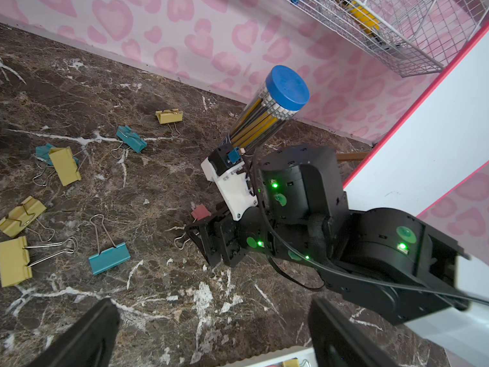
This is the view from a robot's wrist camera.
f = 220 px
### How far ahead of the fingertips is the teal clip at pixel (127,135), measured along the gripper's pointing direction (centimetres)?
32.2 cm

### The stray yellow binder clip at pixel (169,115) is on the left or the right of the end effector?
left

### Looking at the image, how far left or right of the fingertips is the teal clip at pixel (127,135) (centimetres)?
15.4 cm left

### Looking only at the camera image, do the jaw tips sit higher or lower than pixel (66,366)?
higher

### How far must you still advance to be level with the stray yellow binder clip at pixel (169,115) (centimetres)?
39.3 cm

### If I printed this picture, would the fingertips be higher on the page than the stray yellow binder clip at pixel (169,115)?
no

